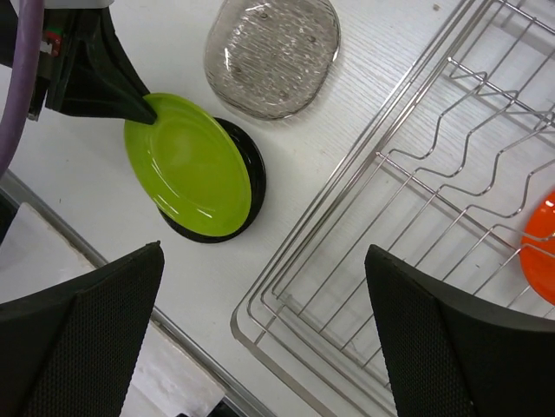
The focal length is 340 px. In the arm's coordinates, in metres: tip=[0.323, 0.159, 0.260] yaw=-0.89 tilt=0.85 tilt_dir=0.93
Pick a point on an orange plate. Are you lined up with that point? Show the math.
Orange plate: pixel (538, 265)
Going straight down, the gripper lands at: (330, 214)
Error right in the picture ≈ 0.200 m
Error up in the picture ≈ -0.042 m
Picture right, in the arm's axes = (cos(yaw), sin(yaw)) = (cos(-0.89), sin(-0.89)) = (0.629, -0.777)
Picture up, in the arm's axes = (-sin(yaw), cos(yaw)) = (0.777, 0.629)
Move = error right × picture right + error up × picture up = 0.200 × (0.629, -0.777) + (-0.042) × (0.777, 0.629) = (0.093, -0.182) m
Target = tip + move = (0.323, 0.159) + (0.093, -0.182) = (0.416, -0.023) m
Length of the move = √(0.093² + (-0.182)²) = 0.204 m
Lined up (within 0.02 m)? 0.204 ≥ 0.02, so no
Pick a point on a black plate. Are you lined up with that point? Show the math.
Black plate: pixel (247, 148)
Going straight down, the gripper lands at: (330, 214)
Error right in the picture ≈ -0.094 m
Error up in the picture ≈ 0.073 m
Picture right, in the arm's axes = (cos(yaw), sin(yaw)) = (cos(-0.89), sin(-0.89)) = (0.629, -0.777)
Picture up, in the arm's axes = (-sin(yaw), cos(yaw)) = (0.777, 0.629)
Move = error right × picture right + error up × picture up = -0.094 × (0.629, -0.777) + 0.073 × (0.777, 0.629) = (-0.002, 0.119) m
Target = tip + move = (0.323, 0.159) + (-0.002, 0.119) = (0.321, 0.278) m
Length of the move = √((-0.002)² + 0.119²) = 0.119 m
Lined up (within 0.02 m)? 0.119 ≥ 0.02, so no
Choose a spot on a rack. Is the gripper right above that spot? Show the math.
Rack: pixel (446, 221)
Going straight down, the gripper lands at: (330, 214)
Error right in the picture ≈ 0.121 m
Error up in the picture ≈ -0.004 m
Picture right, in the arm's axes = (cos(yaw), sin(yaw)) = (cos(-0.89), sin(-0.89)) = (0.629, -0.777)
Picture up, in the arm's axes = (-sin(yaw), cos(yaw)) = (0.777, 0.629)
Move = error right × picture right + error up × picture up = 0.121 × (0.629, -0.777) + (-0.004) × (0.777, 0.629) = (0.073, -0.097) m
Target = tip + move = (0.323, 0.159) + (0.073, -0.097) = (0.396, 0.062) m
Length of the move = √(0.073² + (-0.097)²) = 0.121 m
Lined up (within 0.02 m)? 0.121 ≥ 0.02, so no
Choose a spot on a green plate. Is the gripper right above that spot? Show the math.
Green plate: pixel (187, 164)
Going straight down, the gripper lands at: (330, 214)
Error right in the picture ≈ -0.138 m
Error up in the picture ≈ 0.052 m
Picture right, in the arm's axes = (cos(yaw), sin(yaw)) = (cos(-0.89), sin(-0.89)) = (0.629, -0.777)
Picture up, in the arm's axes = (-sin(yaw), cos(yaw)) = (0.777, 0.629)
Move = error right × picture right + error up × picture up = -0.138 × (0.629, -0.777) + 0.052 × (0.777, 0.629) = (-0.046, 0.140) m
Target = tip + move = (0.323, 0.159) + (-0.046, 0.140) = (0.277, 0.299) m
Length of the move = √((-0.046)² + 0.140²) = 0.147 m
Lined up (within 0.02 m)? 0.147 ≥ 0.02, so no
